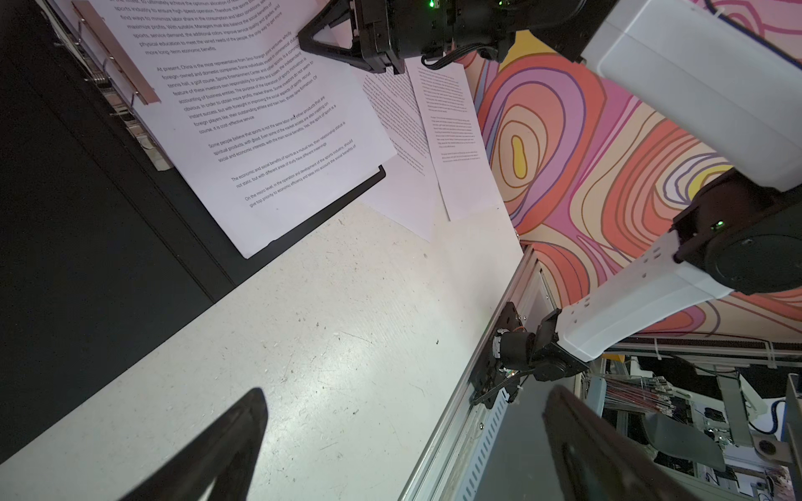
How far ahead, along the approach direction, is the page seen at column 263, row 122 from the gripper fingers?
Still 0.255 m.
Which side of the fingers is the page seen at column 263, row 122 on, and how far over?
Around 0.142 m left.
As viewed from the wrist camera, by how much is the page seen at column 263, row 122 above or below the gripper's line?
Looks like 0.065 m up.
